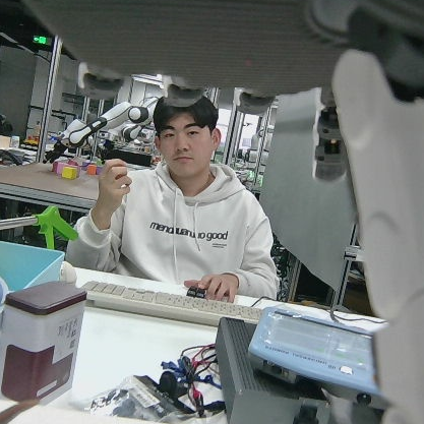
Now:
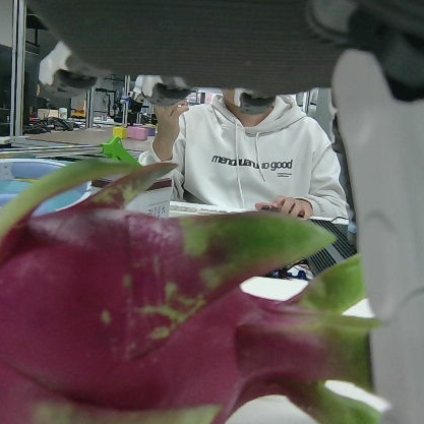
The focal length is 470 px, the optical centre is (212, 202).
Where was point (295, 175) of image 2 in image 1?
[229, 246]
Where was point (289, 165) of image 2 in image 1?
[224, 236]
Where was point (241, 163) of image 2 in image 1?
[178, 231]
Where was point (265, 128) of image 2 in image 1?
[205, 199]
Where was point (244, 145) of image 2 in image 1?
[183, 214]
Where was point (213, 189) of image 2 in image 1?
[148, 255]
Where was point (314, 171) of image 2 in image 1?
[248, 243]
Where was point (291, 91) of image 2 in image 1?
on the gripper
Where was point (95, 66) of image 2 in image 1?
on the gripper
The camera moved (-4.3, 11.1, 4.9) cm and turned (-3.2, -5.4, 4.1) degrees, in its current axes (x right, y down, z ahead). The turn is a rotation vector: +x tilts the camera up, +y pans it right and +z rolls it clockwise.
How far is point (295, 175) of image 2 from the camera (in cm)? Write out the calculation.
In image 1: (229, 246)
Lens distortion: small
Corrected for the turn = (229, 246) rotated by (3.2, 5.4, -4.1) degrees = (276, 217)
Disparity in y = 217 - 175 = 42 px
Pixels from centre = 217 - 202 = 15 px
Depth = (focal length * move down - pixels from centre * move ahead) / disparity = (470 * 11.1 - 15 * 4.9) / 42 = (5217 - 73.5) / 42 = 5143.5 / 42 = 122.5 cm
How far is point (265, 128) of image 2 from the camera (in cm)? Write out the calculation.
In image 1: (205, 199)
Lens distortion: small
Corrected for the turn = (205, 199) rotated by (3.2, 5.4, -4.1) degrees = (248, 172)
Disparity in y = 172 - 128 = 44 px
Pixels from centre = 172 - 202 = -30 px
Depth = (focal length * move down - pixels from centre * move ahead) / disparity = (470 * 11.1 - (-30) * 4.9) / 44 = (5217 - (-147)) / 44 = 5364 / 44 = 121.9 cm
